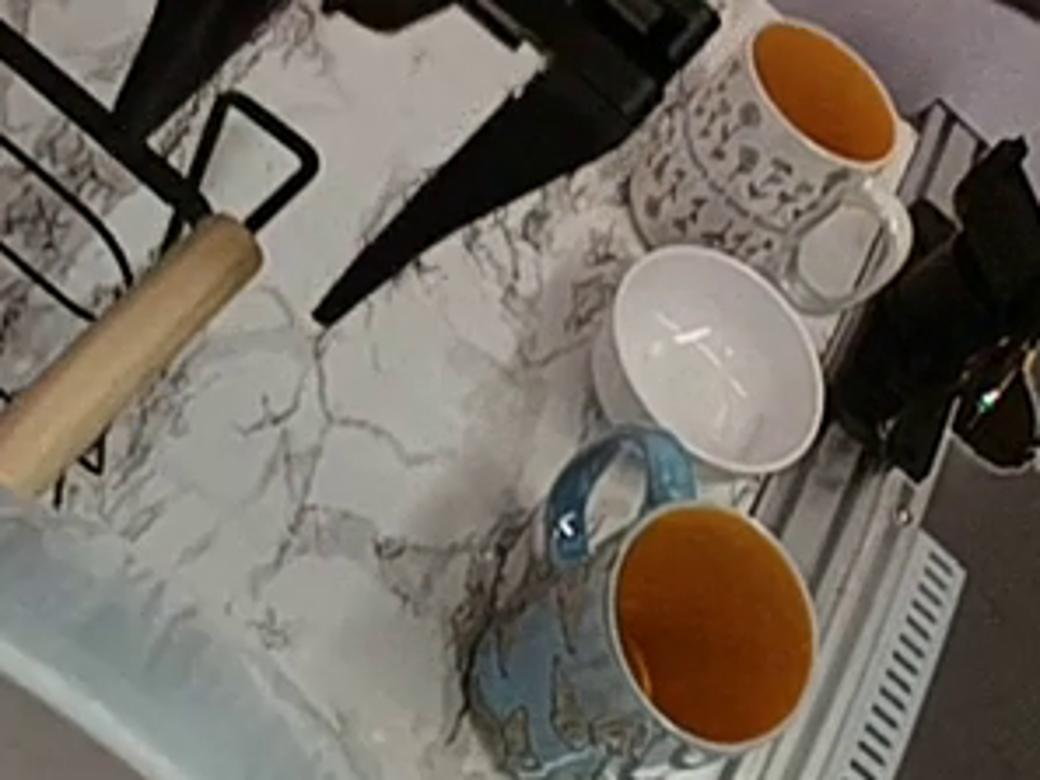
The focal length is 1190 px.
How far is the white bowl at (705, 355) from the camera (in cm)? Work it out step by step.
Actual size ≈ 10.8 cm
Edges: (613, 307), (821, 415)
Size in the image = √((821 − 613)² + (415 − 307)²) = 234 px
Distance = focal length × actual size / size in the image = 1190 × 10.8 / 234 = 54.9 cm
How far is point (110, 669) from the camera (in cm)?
7.8
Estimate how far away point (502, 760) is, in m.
0.445
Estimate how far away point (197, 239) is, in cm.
25.9
